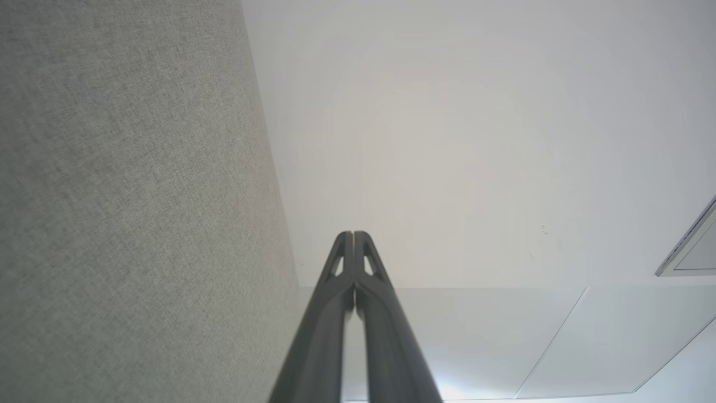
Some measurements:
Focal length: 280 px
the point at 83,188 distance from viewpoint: 5 in
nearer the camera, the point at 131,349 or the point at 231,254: the point at 131,349
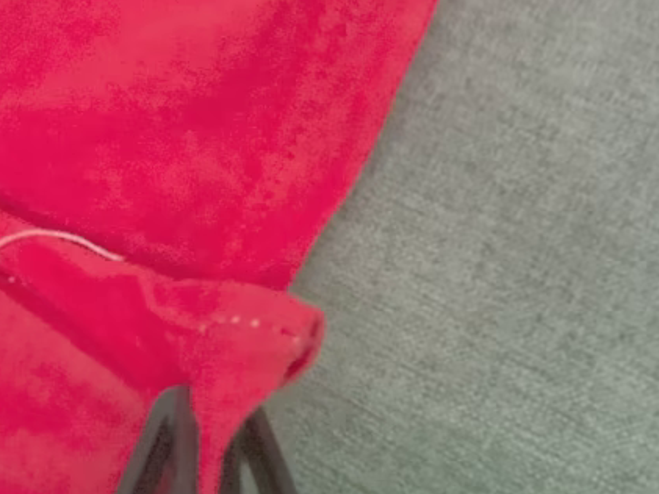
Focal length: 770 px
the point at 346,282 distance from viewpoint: 6 in
